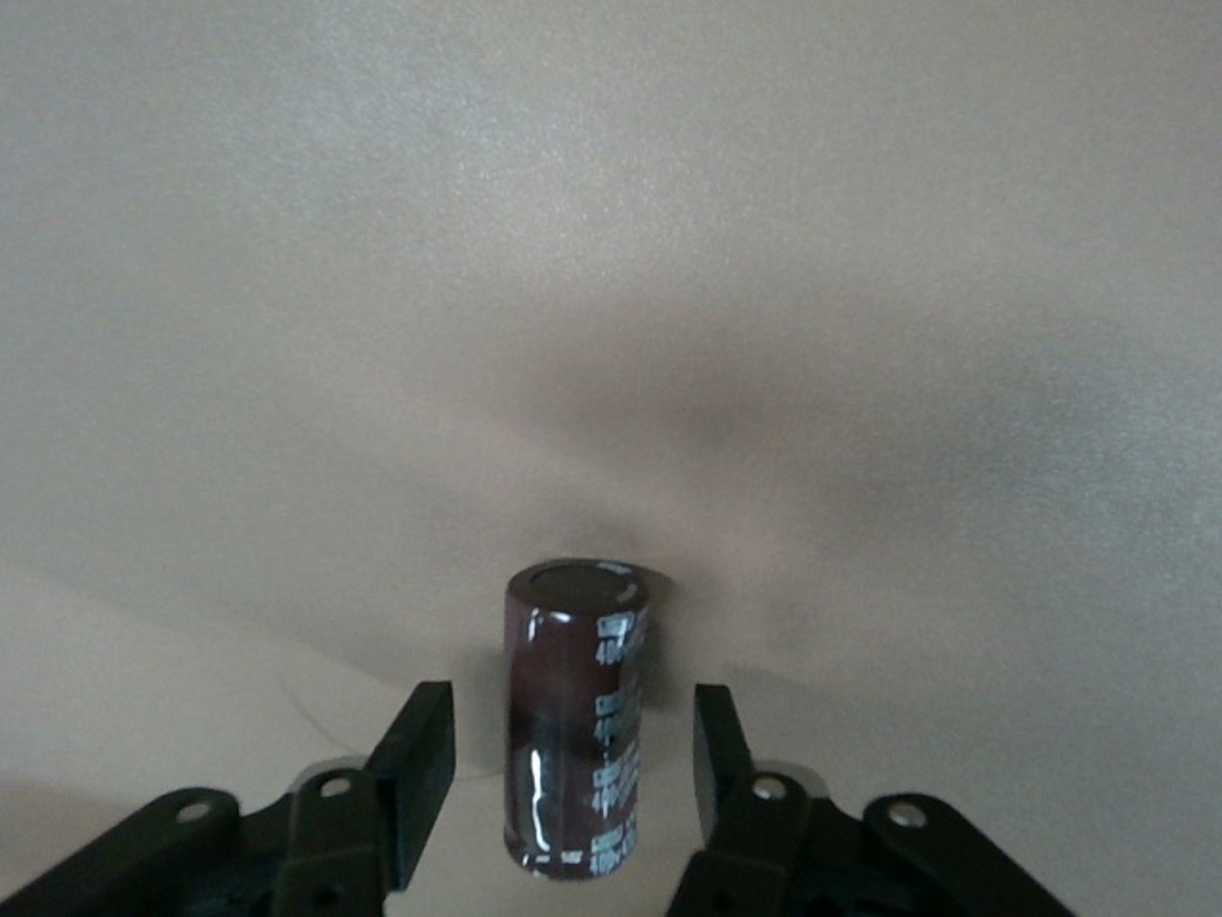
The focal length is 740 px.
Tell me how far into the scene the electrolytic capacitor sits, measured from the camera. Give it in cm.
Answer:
By my estimate, the electrolytic capacitor is 14.3 cm from the camera.
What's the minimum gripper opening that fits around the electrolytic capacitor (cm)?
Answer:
The physical width of the electrolytic capacitor comes out to 2.7 cm.
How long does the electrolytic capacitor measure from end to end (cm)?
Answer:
The physical length of the electrolytic capacitor comes to roughly 6.5 cm.
